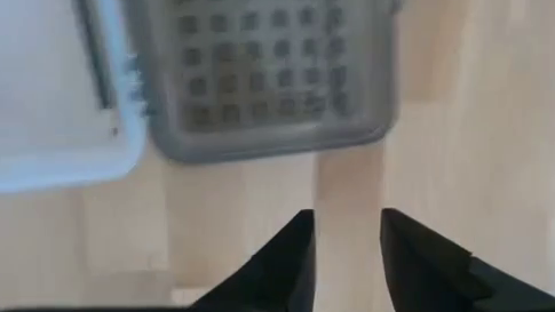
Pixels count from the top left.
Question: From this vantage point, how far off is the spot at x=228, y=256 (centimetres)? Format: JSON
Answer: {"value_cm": 24.3}

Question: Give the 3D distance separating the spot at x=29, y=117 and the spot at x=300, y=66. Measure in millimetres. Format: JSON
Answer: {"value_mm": 152}

